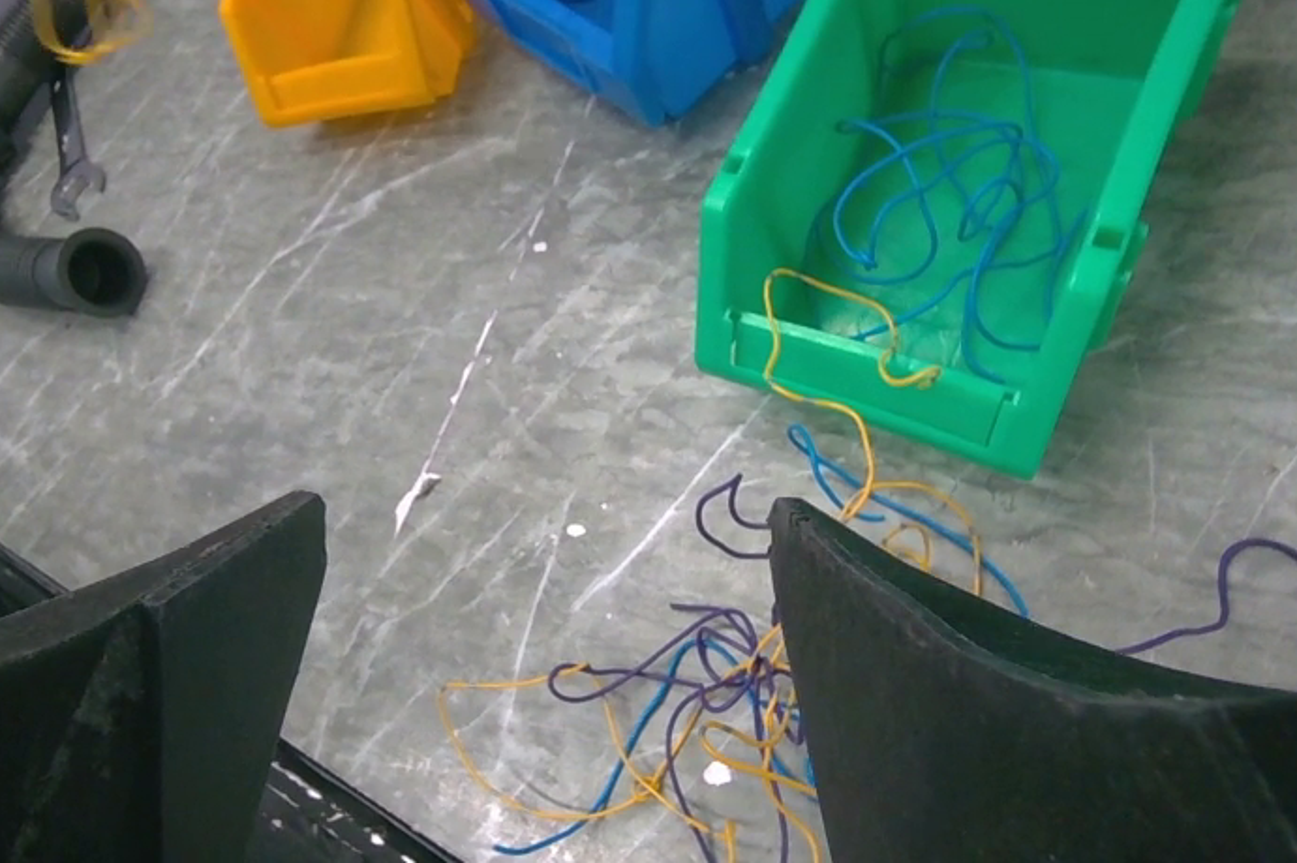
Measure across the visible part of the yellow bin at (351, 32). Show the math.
Actual size ≈ 13.3 cm
Edges: (231, 45), (472, 45)
Size in pixels = 472 - 231 = 241 px
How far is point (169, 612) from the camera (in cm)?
9.2
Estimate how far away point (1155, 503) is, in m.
0.26
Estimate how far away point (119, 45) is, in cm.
63.7
